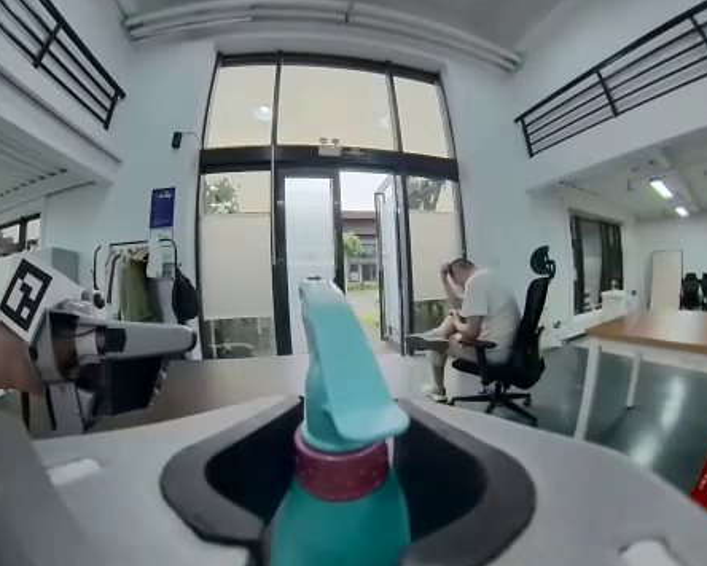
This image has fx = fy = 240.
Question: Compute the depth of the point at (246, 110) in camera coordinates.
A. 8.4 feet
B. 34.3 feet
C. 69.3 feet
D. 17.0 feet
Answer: A. 8.4 feet

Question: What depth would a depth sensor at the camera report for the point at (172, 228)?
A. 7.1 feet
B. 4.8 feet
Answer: A. 7.1 feet

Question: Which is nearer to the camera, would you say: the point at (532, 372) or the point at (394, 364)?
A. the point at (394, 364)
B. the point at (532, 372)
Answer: B. the point at (532, 372)

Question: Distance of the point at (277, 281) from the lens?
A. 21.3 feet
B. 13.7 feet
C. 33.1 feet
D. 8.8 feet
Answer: D. 8.8 feet

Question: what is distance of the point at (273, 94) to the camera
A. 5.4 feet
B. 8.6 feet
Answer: B. 8.6 feet

